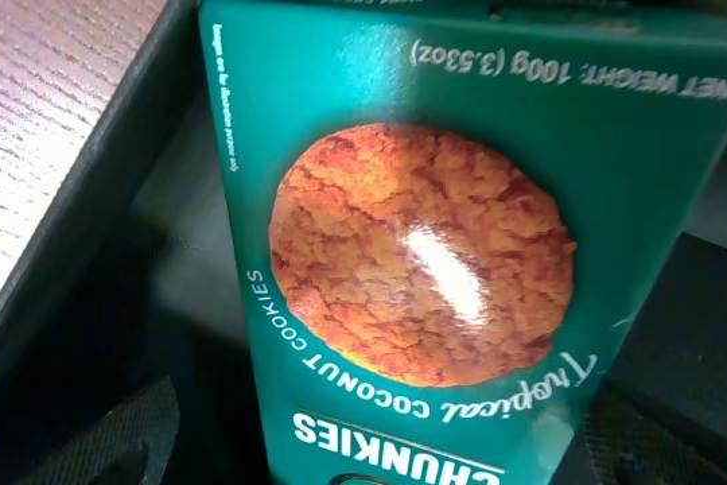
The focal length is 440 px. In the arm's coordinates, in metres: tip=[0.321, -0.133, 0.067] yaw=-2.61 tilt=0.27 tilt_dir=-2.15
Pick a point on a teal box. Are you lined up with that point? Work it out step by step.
Teal box: at (471, 150)
Where the gripper would land: (368, 384)
Gap right in the picture ≈ 0.012 m
Gap up in the picture ≈ 0.054 m
Picture right, in the arm's axes = (cos(yaw), sin(yaw)) = (cos(-2.61), sin(-2.61)) = (-0.862, -0.507)
Picture up, in the arm's axes = (-sin(yaw), cos(yaw)) = (0.507, -0.862)
Move = gap right · picture right + gap up · picture up = 0.012 · (-0.862, -0.507) + 0.054 · (0.507, -0.862) = (0.017, -0.053) m
New position = tip + move = (0.321, -0.133) + (0.017, -0.053) = (0.338, -0.186) m
Length of the move = √(0.017² + (-0.053)²) = 0.056 m
Lined up (within 0.02 m)? 0.056 ≥ 0.02, so no
